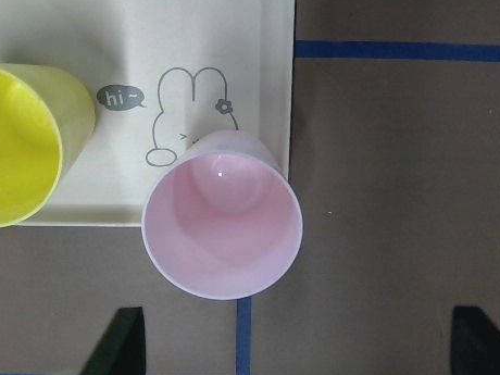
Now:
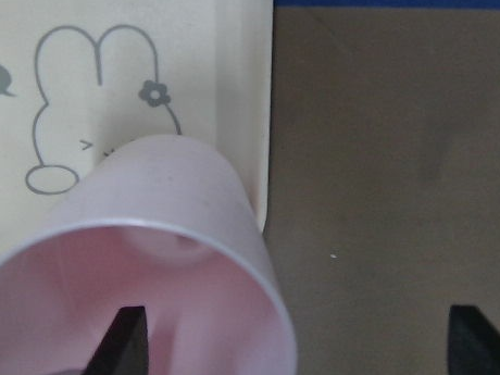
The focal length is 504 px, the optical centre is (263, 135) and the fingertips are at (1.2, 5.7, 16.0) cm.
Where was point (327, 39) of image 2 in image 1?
[324, 76]
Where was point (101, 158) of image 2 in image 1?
[191, 144]
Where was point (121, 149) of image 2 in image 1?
[203, 138]
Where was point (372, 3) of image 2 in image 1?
[350, 56]
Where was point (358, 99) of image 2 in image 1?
[342, 112]
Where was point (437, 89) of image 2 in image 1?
[390, 106]
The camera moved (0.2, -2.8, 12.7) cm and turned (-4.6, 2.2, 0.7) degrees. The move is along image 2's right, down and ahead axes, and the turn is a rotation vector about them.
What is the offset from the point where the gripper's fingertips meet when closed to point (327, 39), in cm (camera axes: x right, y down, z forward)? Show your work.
Same point in image 1: (324, 76)
Lens distortion: small
Without the rotation = (324, 76) rotated by (4.6, -2.2, -0.7) degrees = (304, 34)
Shift in x = 304 - 327 = -23 px
Pixels from centre = 304 - 263 = 41 px
Depth = (focal length * move right - pixels from centre * move ahead) / shift = (504 * 0.2 - 41 * 12.7) / (-23) = (100.8 - 520.7) / (-23) = -419.9 / (-23) = 18.3 cm
Right of the camera = (x - centre x) * depth / focal length = (327 - 263) * 18.3 / 504 = 2.3 cm
Down from the camera = (y - centre y) * depth / focal length = (39 - 135) * 18.3 / 504 = -3.5 cm
Offset = (right, down, depth) - fingertips = (2.3, -3.5, 18.3) - (1.2, 5.7, 16.0) = (1.1, -9.2, 2.3) cm
Is that point where the fingertips would close? no
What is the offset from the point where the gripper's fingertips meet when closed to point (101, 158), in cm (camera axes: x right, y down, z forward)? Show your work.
Same point in image 1: (191, 144)
Lens distortion: small
Without the rotation = (191, 144) rotated by (4.6, -2.2, -0.7) degrees = (171, 104)
Shift in x = 171 - 101 = 70 px
Pixels from centre = 171 - 263 = -92 px
Depth = (focal length * move right - pixels from centre * move ahead) / shift = (504 * 0.2 - (-92) * 12.7) / 70 = (100.8 - (-1168.4)) / 70 = 1269.2 / 70 = 18.1 cm
Right of the camera = (x - centre x) * depth / focal length = (101 - 263) * 18.1 / 504 = -5.8 cm
Down from the camera = (y - centre y) * depth / focal length = (158 - 135) * 18.1 / 504 = 0.8 cm
Offset = (right, down, depth) - fingertips = (-5.8, 0.8, 18.1) - (1.2, 5.7, 16.0) = (-7.0, -4.9, 2.1) cm
Is that point where the fingertips would close? no
